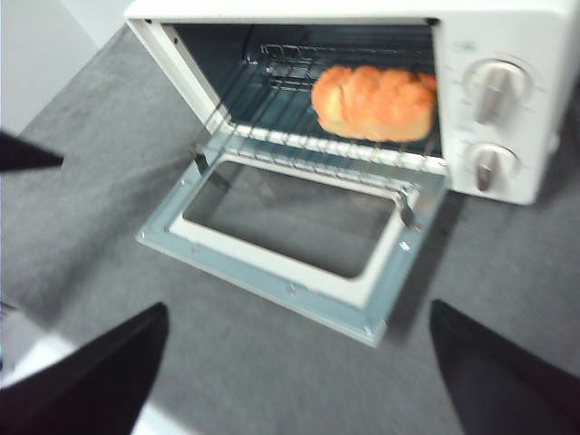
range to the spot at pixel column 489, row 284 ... 34 centimetres
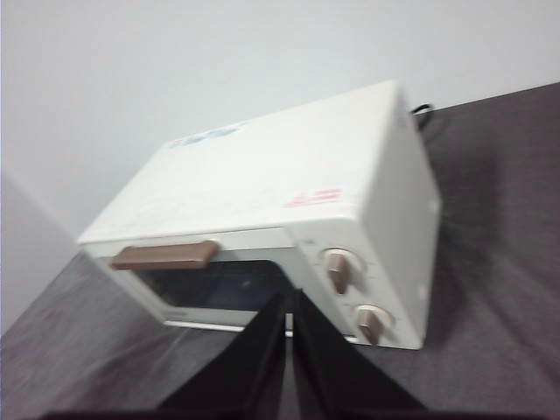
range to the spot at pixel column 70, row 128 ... 107 centimetres
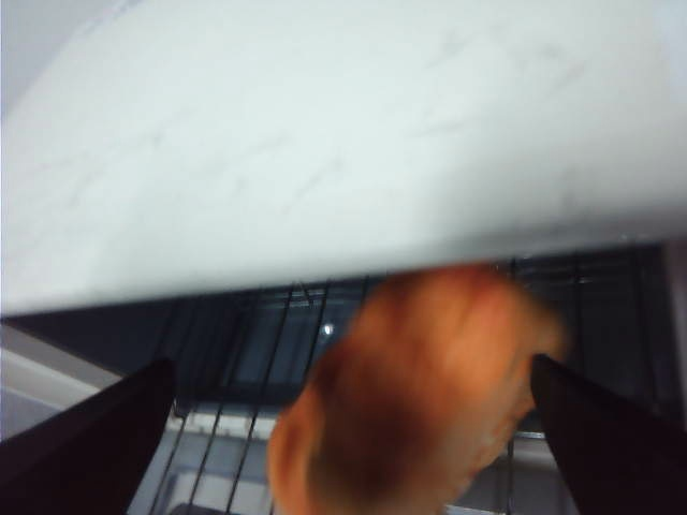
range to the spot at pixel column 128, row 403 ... 10 centimetres
